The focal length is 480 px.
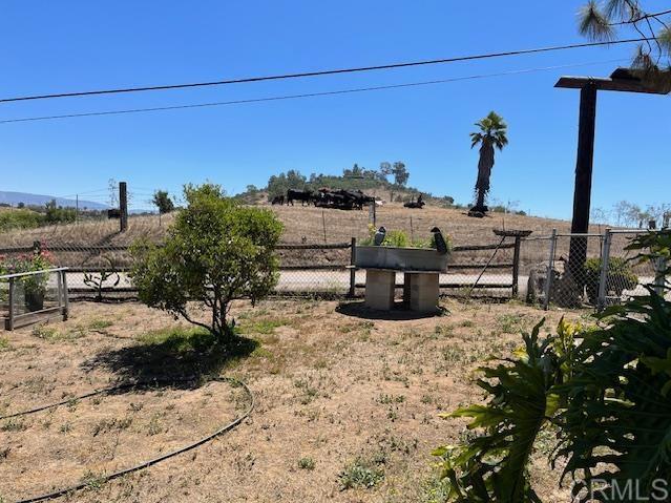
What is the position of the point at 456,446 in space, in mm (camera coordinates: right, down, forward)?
(426, 689, 1709)

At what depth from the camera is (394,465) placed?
3440 millimetres

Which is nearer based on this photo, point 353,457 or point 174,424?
point 353,457

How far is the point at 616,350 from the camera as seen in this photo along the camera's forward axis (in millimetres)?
1175

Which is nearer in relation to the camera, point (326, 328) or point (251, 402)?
point (251, 402)

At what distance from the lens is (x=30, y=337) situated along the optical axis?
7411 mm

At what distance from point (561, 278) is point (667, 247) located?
9.36 m

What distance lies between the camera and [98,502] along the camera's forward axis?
305 cm

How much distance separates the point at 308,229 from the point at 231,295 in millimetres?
15316

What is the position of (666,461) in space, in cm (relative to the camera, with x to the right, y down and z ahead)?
(69, 44, 101)

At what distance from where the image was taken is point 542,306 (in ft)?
31.2

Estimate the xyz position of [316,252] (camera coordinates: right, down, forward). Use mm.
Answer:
(-688, 37, 17656)

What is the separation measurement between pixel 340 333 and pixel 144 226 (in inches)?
593

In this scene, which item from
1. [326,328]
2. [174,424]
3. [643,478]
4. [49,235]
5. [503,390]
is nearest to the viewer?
[643,478]

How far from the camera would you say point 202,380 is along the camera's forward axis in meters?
5.39

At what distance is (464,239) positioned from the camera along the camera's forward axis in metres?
22.3

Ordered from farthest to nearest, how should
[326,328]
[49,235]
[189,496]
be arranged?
1. [49,235]
2. [326,328]
3. [189,496]

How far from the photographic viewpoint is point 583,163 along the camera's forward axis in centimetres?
1057

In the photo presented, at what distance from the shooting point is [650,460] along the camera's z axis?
40.4 inches

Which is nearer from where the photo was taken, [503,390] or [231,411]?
[503,390]

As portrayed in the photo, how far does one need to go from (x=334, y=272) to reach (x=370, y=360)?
9.65 meters

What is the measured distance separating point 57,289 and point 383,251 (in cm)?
608

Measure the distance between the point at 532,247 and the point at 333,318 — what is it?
15804mm
